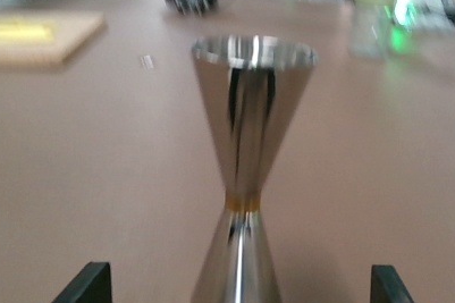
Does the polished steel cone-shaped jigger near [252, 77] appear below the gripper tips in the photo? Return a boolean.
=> false
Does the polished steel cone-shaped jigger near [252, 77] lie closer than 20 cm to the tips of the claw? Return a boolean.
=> true
